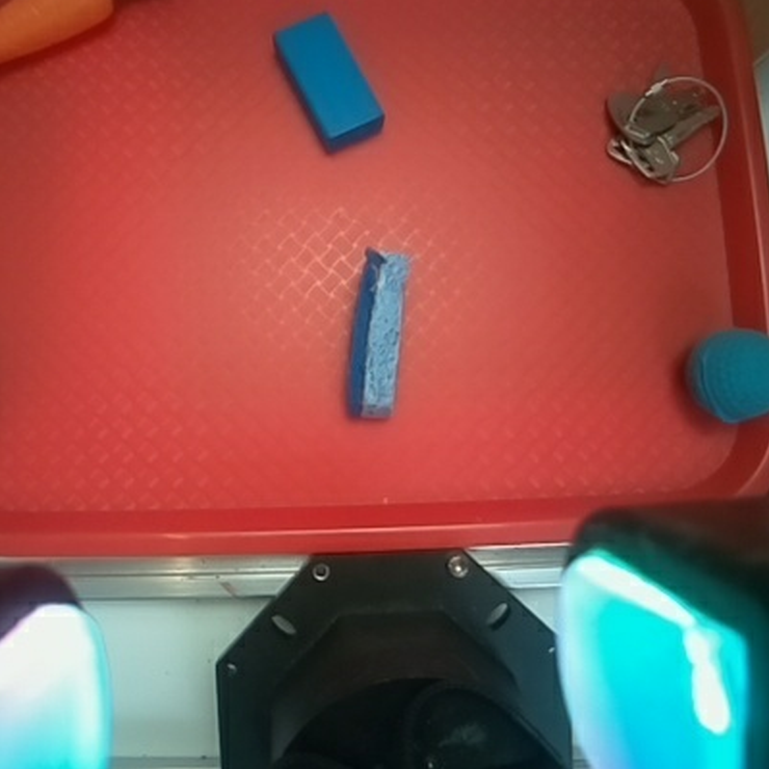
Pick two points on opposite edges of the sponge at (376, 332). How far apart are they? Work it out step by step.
Actual size ≈ 7.0 cm
Edges: (368, 419), (384, 252)
Size in pixels = √((384 - 368)² + (419 - 252)²) = 168 px
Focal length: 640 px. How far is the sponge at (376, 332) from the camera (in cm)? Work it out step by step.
Depth = focal length × actual size / size in pixels = 640 × 7.0 / 168 = 26.7 cm
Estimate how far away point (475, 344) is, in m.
0.282
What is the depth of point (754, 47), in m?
0.276
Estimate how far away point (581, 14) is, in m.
0.294
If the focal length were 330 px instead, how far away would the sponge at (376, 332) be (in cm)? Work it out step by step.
Depth = focal length × actual size / size in pixels = 330 × 7.0 / 168 = 13.8 cm
